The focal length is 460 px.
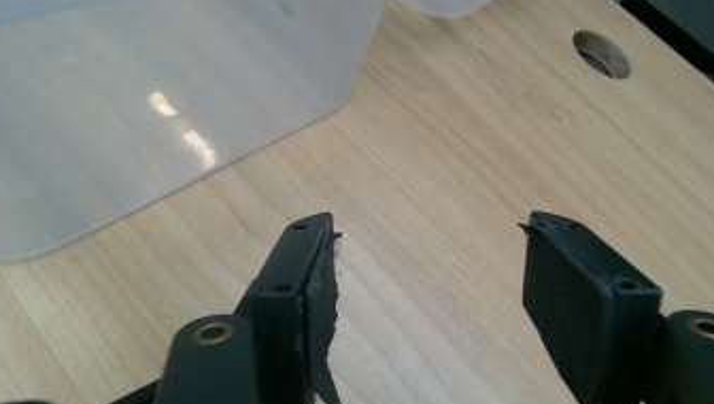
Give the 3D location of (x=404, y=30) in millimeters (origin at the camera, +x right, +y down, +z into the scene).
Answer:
(29, -100, 271)

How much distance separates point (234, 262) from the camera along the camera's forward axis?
0.171 m

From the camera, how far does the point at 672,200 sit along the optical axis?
0.256 meters

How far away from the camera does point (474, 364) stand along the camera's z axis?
0.173m

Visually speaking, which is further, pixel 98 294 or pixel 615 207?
pixel 615 207

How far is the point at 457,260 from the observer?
0.196 metres

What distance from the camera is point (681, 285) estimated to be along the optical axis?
0.730ft

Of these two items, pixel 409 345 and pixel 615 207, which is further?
pixel 615 207

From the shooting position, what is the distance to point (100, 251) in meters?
0.161

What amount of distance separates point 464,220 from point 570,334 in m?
0.131

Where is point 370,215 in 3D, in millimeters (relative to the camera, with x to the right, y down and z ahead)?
(6, 6, 197)

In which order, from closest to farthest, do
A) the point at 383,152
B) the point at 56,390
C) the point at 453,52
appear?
1. the point at 56,390
2. the point at 383,152
3. the point at 453,52

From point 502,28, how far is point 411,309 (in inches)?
8.41

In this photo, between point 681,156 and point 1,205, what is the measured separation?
0.344 metres

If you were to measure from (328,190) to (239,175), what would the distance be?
0.037 m

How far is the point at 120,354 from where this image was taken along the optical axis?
14.6 cm

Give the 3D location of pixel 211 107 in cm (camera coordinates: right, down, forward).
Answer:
(-4.9, -3.2, 16.1)

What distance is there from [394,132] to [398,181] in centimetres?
2.9

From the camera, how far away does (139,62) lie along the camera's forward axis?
0.131m

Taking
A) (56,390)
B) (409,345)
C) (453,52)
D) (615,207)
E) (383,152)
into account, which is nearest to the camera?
(56,390)

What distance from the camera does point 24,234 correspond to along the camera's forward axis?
15.3cm

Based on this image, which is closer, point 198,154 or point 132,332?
point 132,332

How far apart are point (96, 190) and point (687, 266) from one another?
27.3 centimetres
